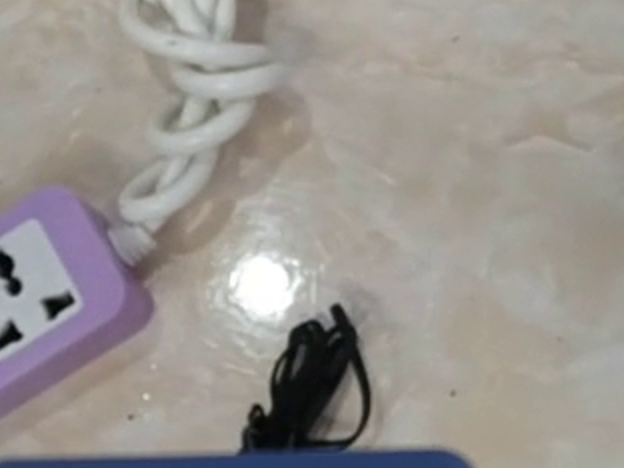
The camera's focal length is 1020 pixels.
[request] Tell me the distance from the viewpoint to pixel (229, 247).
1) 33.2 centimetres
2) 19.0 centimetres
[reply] 1
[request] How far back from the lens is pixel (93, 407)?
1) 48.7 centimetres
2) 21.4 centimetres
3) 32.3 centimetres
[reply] 3
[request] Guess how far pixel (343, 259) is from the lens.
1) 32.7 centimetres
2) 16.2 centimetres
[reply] 1
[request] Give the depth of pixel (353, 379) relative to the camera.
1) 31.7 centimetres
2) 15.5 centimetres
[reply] 1
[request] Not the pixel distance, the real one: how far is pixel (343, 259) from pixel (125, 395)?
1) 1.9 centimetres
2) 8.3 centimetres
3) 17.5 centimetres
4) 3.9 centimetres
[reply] 2
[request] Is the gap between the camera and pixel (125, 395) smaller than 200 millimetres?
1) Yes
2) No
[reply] 2
